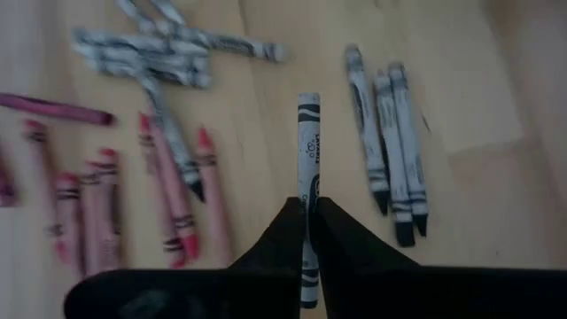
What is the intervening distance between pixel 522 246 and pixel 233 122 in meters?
0.159

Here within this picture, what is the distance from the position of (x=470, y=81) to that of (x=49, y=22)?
10.50 inches

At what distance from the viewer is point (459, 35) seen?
0.155 meters

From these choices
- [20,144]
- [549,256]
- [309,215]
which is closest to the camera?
[309,215]

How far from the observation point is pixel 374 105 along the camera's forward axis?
0.510 ft

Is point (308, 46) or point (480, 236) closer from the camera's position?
point (480, 236)

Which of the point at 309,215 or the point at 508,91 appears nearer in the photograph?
the point at 309,215

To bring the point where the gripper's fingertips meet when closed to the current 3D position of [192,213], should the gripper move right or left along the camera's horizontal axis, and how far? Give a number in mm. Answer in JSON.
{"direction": "left", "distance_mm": 61}

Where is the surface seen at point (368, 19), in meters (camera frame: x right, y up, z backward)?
(0.048, 0.081, -0.163)

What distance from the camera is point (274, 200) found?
0.155 metres

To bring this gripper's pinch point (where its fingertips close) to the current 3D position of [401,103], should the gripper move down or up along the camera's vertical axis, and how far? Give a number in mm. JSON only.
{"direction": "up", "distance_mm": 50}

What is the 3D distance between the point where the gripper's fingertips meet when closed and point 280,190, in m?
0.047

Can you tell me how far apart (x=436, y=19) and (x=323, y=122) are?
0.281ft

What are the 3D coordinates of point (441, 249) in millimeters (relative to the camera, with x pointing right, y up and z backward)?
(77, -43, -141)

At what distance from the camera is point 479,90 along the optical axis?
15.0 centimetres

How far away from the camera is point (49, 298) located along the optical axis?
0.534 feet

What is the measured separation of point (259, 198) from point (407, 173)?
78 mm

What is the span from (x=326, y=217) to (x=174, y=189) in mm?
102

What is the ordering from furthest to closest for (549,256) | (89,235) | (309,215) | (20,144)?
(20,144), (89,235), (549,256), (309,215)

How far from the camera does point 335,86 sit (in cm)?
16.0

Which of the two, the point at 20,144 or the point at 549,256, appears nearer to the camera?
the point at 549,256

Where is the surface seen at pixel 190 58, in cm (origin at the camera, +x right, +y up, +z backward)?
(-5.5, 6.0, -16.7)

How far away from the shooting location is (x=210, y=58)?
0.172m

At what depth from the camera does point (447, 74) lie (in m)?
0.153

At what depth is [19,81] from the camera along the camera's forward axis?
0.618 feet

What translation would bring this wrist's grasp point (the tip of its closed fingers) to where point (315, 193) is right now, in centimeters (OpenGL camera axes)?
(0.1, 0.8, 0.5)

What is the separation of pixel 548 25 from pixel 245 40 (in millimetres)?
163
